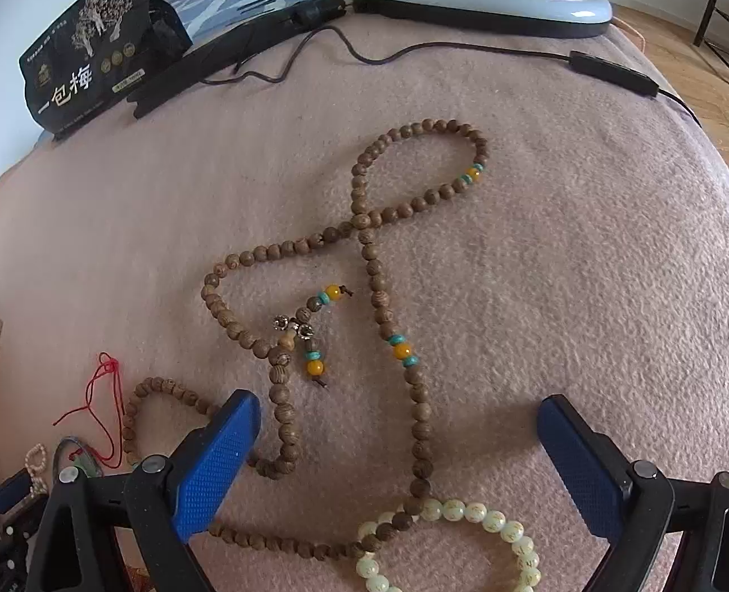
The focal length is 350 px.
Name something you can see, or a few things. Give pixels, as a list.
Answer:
- long brown wooden bead necklace (371, 263)
- pale green bead bracelet (449, 560)

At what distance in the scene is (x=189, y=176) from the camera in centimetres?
18.5

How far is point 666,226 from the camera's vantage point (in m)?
0.116

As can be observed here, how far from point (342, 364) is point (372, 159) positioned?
3.64 inches

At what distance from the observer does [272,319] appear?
137 mm

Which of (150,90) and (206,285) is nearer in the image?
(206,285)

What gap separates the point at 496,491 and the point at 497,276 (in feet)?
0.260

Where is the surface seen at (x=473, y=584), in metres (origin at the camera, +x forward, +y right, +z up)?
(0.086, 0.035, -0.103)

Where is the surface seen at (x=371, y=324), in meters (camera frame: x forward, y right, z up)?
(0.128, 0.002, -0.011)

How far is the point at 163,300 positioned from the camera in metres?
0.153

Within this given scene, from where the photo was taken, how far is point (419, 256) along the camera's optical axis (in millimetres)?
134

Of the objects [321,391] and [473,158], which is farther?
[473,158]

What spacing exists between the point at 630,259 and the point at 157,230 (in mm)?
243

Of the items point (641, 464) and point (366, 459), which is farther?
point (366, 459)

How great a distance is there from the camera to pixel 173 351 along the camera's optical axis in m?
0.141

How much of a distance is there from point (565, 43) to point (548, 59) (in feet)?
0.131

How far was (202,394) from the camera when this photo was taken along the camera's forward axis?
13.1 cm

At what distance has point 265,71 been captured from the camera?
0.218 m
